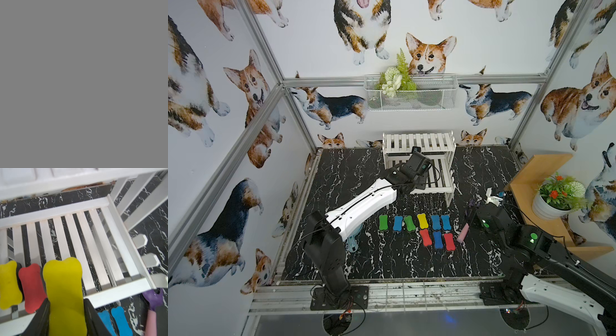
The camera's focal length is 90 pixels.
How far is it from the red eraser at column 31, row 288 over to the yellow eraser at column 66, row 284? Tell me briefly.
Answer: Looks like 0.094m.
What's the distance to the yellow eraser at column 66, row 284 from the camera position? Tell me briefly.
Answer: The camera is 0.084m from the yellow eraser at column 66, row 284.
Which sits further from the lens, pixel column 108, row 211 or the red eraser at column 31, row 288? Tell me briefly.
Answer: Pixel column 108, row 211 is more distant.
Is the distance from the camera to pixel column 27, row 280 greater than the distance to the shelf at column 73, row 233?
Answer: no
